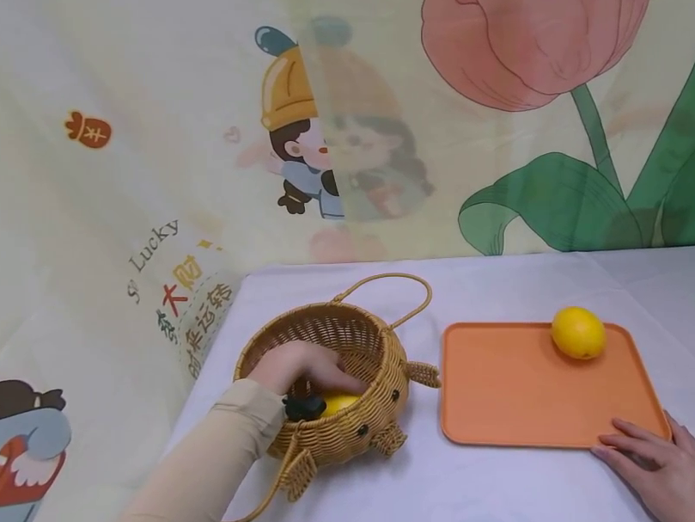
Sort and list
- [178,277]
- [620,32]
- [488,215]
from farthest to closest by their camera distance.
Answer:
[178,277], [488,215], [620,32]

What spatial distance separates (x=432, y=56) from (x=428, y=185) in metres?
0.233

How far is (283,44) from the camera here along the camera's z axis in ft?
1.776

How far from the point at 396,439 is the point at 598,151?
571mm

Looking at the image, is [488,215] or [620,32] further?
[488,215]

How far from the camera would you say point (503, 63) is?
0.506 metres

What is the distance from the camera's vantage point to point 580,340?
22.28 inches

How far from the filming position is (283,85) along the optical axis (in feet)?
1.954

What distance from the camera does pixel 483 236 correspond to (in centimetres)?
75.6

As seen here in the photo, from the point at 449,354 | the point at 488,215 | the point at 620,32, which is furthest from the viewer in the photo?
the point at 488,215

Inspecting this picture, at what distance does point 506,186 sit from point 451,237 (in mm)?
162

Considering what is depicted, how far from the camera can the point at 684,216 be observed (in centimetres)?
66.8

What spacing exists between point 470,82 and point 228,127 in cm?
37.2

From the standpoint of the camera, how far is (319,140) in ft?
2.108

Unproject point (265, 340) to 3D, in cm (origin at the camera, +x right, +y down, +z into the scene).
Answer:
(-11.8, 13.0, 63.2)

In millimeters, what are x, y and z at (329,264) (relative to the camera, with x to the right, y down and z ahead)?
(-36, 7, 894)

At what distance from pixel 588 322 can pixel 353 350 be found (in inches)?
14.88

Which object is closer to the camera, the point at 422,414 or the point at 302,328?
the point at 422,414

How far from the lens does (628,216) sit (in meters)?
0.689

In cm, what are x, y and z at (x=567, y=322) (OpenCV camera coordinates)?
(33.6, 10.6, 57.9)

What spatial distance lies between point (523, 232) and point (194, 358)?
0.690m

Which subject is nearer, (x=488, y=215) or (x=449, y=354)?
(x=449, y=354)

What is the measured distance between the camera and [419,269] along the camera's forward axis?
0.817 metres
